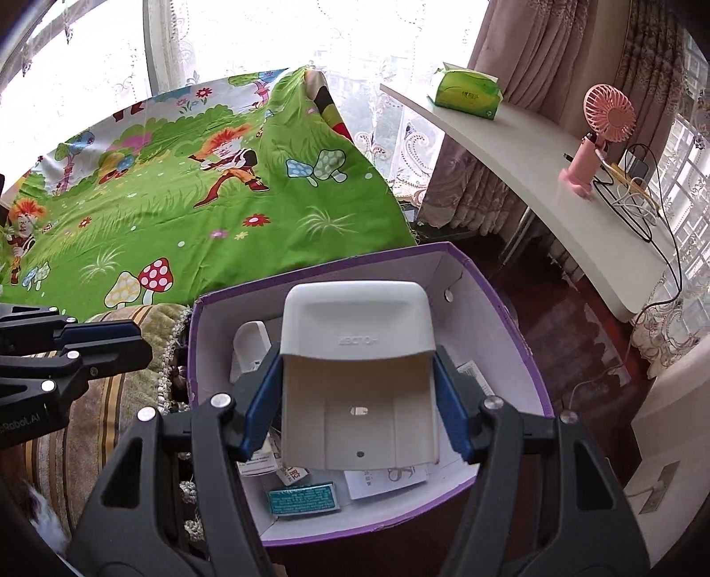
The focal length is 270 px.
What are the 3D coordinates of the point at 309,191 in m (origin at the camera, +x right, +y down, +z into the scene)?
(-0.065, -0.110, 0.340)

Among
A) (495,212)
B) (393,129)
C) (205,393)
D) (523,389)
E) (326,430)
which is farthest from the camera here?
(495,212)

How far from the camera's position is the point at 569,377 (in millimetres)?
912

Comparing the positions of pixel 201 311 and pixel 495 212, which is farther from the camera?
pixel 495 212

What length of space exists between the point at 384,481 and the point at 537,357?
1089mm

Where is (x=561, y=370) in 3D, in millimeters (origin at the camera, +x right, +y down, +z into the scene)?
(918, 429, 937)

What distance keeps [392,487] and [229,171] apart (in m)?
0.504

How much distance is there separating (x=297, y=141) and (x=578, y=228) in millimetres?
427

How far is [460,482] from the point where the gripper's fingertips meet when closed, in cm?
16.9

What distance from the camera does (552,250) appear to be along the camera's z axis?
3.711 ft

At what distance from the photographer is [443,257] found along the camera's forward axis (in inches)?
13.00

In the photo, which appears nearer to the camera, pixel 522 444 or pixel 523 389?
pixel 522 444

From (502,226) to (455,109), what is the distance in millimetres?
825

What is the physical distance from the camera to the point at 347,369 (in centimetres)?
10.5

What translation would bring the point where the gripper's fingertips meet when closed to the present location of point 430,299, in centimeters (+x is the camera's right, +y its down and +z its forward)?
(10.3, -0.3, 26.0)

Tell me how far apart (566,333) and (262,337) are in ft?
4.617

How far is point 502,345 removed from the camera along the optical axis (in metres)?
0.265

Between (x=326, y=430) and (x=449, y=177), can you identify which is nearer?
(x=326, y=430)

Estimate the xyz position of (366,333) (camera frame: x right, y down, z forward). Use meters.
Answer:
(0.003, 0.021, 0.101)

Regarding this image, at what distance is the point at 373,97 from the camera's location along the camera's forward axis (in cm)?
66.5

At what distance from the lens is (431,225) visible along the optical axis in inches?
43.20

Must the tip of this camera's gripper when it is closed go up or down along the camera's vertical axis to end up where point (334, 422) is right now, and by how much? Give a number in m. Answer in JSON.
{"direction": "down", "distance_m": 0.022}

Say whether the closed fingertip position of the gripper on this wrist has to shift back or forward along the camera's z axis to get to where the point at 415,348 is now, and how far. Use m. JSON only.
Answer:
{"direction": "back", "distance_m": 0.030}

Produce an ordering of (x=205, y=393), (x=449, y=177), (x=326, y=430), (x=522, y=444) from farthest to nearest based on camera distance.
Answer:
(x=449, y=177)
(x=205, y=393)
(x=326, y=430)
(x=522, y=444)

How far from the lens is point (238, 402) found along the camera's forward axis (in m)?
0.074

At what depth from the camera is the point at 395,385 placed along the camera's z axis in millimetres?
103

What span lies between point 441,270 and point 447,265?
0.016m
